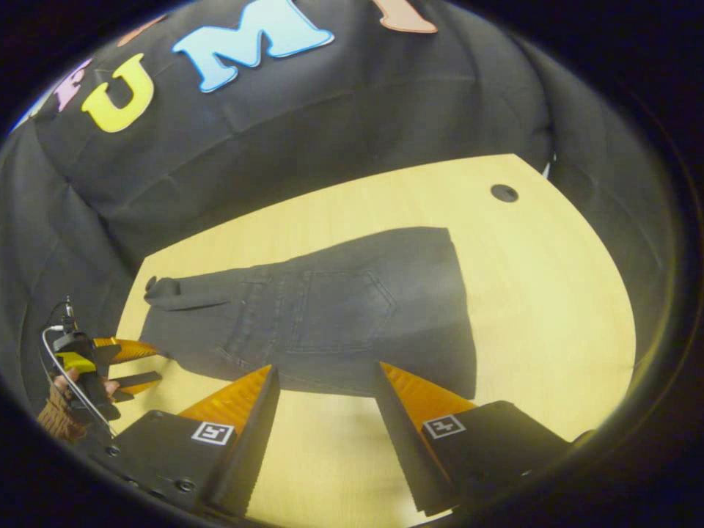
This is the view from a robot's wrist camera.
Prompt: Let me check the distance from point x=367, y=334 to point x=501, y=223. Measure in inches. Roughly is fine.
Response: around 11 inches

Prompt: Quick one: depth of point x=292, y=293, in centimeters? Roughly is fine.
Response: around 29 centimeters

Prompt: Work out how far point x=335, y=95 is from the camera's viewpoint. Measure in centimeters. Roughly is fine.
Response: around 40 centimeters

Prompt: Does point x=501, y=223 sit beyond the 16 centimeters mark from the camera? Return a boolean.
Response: true

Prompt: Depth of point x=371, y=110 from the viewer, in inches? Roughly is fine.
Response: around 17 inches

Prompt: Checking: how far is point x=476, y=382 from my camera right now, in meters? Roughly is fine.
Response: around 0.20 meters

